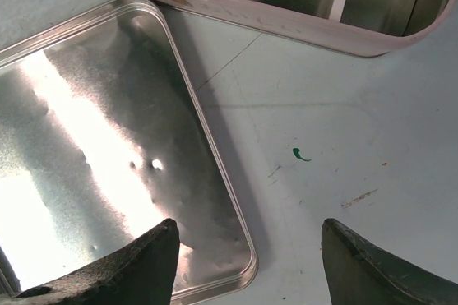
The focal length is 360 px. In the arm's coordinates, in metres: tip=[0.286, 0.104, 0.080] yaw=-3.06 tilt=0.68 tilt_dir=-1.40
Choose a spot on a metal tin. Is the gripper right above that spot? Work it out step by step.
Metal tin: at (56, 139)
Going straight down, the gripper lands at: (258, 187)
Offset right in the image ≈ -0.128 m
Offset up in the image ≈ 0.031 m
Image right, in the arm's axes = (cos(yaw), sin(yaw)) = (cos(-3.06), sin(-3.06)) = (-0.997, -0.082)
Image up, in the arm's axes = (-sin(yaw), cos(yaw)) = (0.082, -0.997)
Move = offset right × image right + offset up × image up = -0.128 × (-0.997, -0.082) + 0.031 × (0.082, -0.997) = (0.130, -0.020) m
Goal = tip + move = (0.286, 0.104) + (0.130, -0.020) = (0.416, 0.084) m
Distance to move = √(0.130² + (-0.020)²) = 0.132 m
Lined up (within 0.02 m)? 0.132 ≥ 0.02, so no
